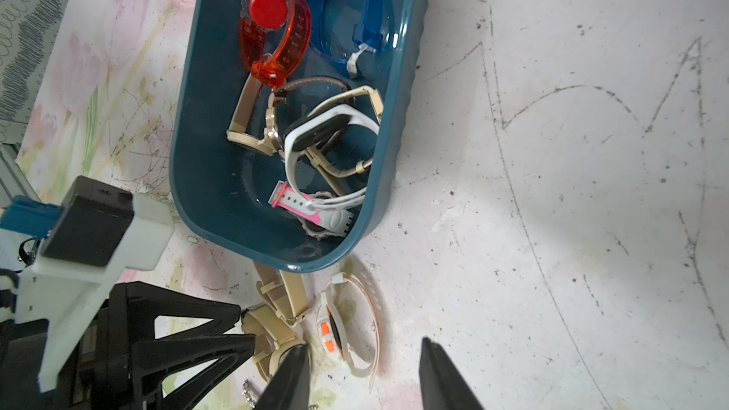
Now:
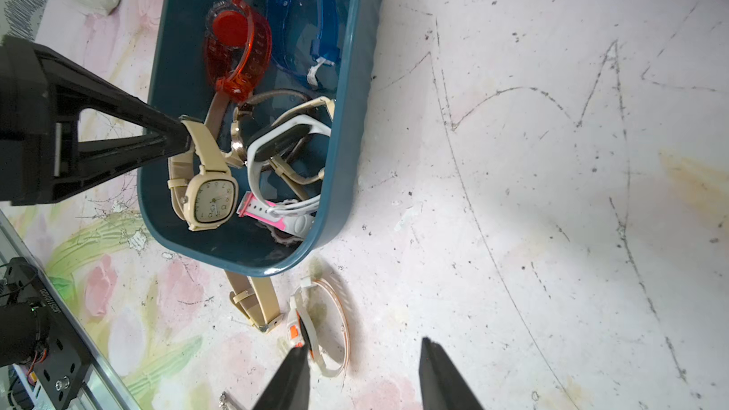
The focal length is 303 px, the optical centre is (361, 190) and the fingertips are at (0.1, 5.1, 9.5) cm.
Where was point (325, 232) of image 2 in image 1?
[365, 231]
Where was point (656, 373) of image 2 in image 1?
[720, 404]
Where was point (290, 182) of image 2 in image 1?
[325, 174]
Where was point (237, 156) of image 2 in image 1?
[270, 144]
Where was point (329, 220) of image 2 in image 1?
[370, 221]
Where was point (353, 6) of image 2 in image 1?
out of view
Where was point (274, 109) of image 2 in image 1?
[306, 95]
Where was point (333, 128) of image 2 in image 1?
[382, 124]
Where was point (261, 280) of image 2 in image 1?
[291, 273]
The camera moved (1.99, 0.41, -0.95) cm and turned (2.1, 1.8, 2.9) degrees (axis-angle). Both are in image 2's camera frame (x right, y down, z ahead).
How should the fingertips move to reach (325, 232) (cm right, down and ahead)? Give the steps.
In image 1: (365, 231)
Lens distortion: small
With the camera's turn undone = (365, 231) rotated by (-2.1, -1.8, -2.9) degrees = (358, 242)
Parallax in x = 358 - 325 = 33 px
Pixels from centre = 358 - 361 = -3 px
Depth = (focal length * move right - pixels from centre * move ahead) / parallax = (303 * 1.99 - (-3) * (-0.95)) / 33 = (602.97 - 2.85) / 33 = 600.12 / 33 = 18.2 cm
Right of the camera ~ -2.1 cm
Down from the camera ~ 2.3 cm
Offset = (right, down, depth) - fingertips = (-2.1, 2.3, 18.2) - (0.1, 5.1, 9.5) = (-2.2, -2.8, 8.7) cm
Between the fingers? no
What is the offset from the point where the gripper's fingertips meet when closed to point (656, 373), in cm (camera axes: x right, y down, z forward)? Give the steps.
In image 1: (720, 404)
Lens distortion: small
With the camera's turn undone = (720, 404) rotated by (-2.1, -1.8, -2.9) degrees = (717, 395)
Parallax in x = 717 - 656 = 61 px
Pixels from centre = 717 - 361 = 356 px
Depth = (focal length * move right - pixels from centre * move ahead) / parallax = (303 * 1.99 - 356 * (-0.95)) / 61 = (602.97 - (-338.2)) / 61 = 941.17 / 61 = 15.4 cm
Right of the camera ~ 15.1 cm
Down from the camera ~ 8.7 cm
Offset = (right, down, depth) - fingertips = (15.1, 8.7, 15.4) - (0.1, 5.1, 9.5) = (15.0, 3.6, 5.9) cm
Between the fingers? no
